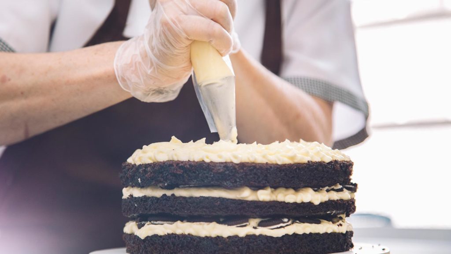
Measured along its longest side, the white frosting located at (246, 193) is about 19.5 centimeters.
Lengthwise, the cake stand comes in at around 26.0 centimeters.
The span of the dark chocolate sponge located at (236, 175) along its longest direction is 19.5 centimeters.
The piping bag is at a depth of 64.4 centimeters.
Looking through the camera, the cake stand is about 65.7 centimeters away.
